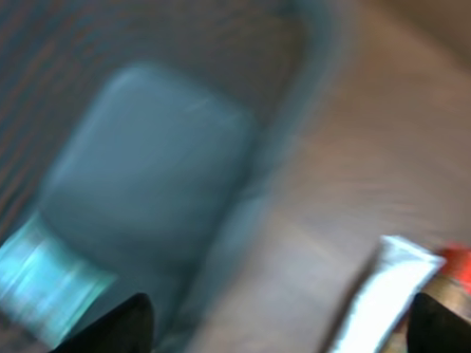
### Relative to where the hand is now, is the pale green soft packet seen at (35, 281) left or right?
Looks like left.

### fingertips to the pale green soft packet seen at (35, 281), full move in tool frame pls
Shift 286 mm left, 203 mm down and 245 mm forward.

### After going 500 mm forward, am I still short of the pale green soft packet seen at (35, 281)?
no

